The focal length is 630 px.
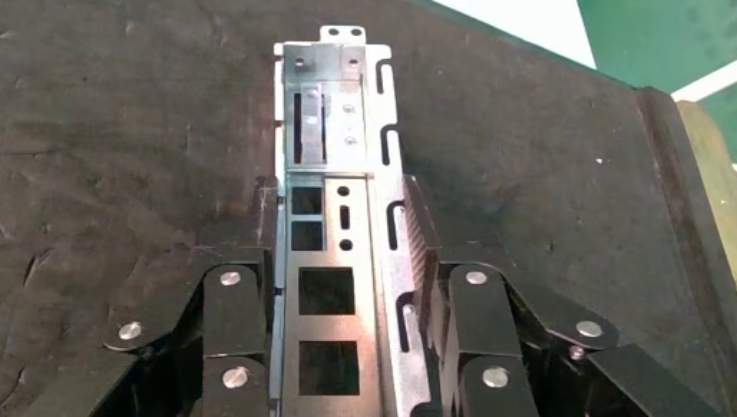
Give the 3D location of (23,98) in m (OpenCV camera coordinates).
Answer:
(-0.084, -0.027, 0.144)

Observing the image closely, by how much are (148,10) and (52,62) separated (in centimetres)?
3.4

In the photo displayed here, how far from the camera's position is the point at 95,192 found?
14.6cm

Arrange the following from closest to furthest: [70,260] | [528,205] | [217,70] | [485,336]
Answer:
[485,336] → [70,260] → [217,70] → [528,205]

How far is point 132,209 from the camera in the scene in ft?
0.493

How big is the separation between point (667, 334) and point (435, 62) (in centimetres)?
14.1

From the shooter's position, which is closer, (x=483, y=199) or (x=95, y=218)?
(x=95, y=218)

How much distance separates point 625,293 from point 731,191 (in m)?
0.121

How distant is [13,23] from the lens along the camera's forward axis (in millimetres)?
148

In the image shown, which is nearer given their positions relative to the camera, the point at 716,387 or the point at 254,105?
the point at 254,105

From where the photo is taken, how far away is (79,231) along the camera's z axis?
141mm

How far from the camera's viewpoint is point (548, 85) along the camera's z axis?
27.8 centimetres

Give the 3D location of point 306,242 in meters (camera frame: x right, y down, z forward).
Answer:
(-0.017, 0.009, 0.168)

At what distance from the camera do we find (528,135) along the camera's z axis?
256 mm

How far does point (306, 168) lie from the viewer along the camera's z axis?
0.174 metres

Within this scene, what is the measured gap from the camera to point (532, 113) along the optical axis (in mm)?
263

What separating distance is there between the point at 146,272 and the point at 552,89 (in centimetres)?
19.9

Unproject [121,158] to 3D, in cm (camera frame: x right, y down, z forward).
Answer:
(-6.3, -1.3, 15.3)

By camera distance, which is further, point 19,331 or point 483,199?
point 483,199

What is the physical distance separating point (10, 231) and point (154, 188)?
0.036 meters

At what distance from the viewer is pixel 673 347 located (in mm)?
258

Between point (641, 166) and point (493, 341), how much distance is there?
0.222 meters

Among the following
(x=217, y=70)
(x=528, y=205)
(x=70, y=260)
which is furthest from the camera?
(x=528, y=205)
